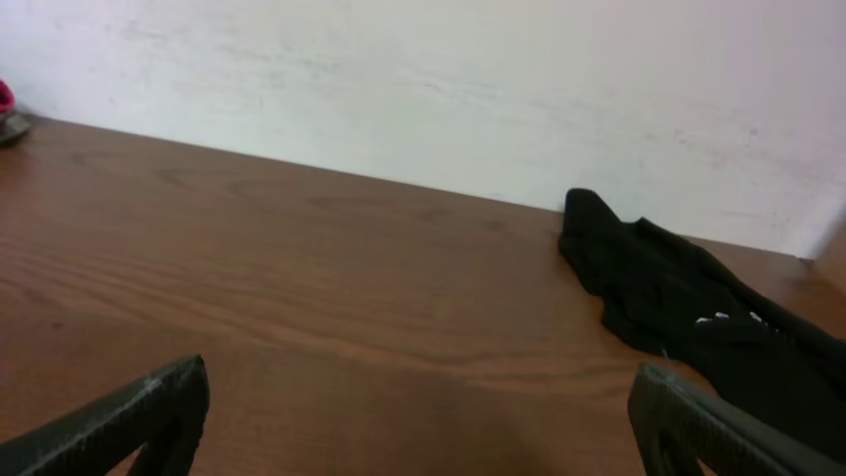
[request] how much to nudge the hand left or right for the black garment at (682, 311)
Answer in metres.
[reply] right 0.246 m
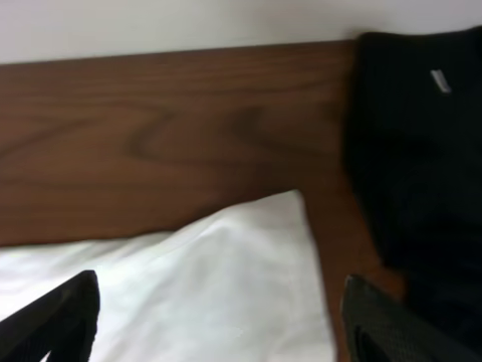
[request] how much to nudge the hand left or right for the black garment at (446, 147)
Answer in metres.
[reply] right 0.157 m
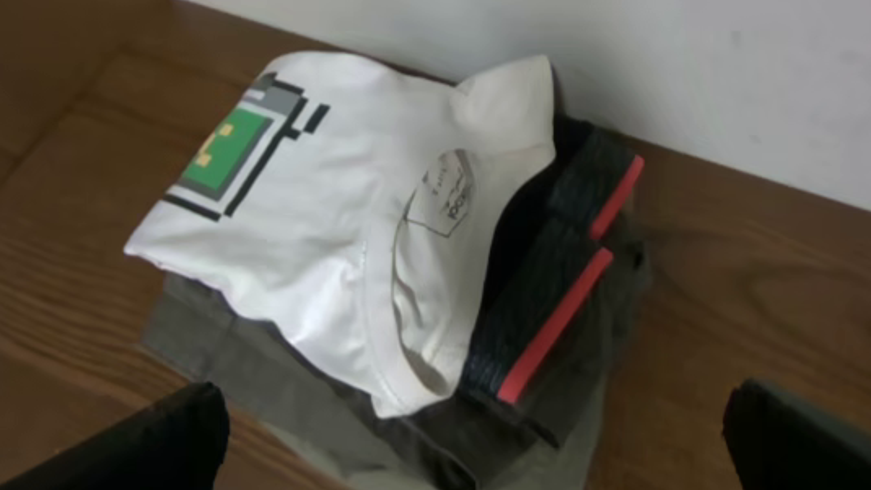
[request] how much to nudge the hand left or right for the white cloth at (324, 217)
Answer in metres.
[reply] left 0.093 m
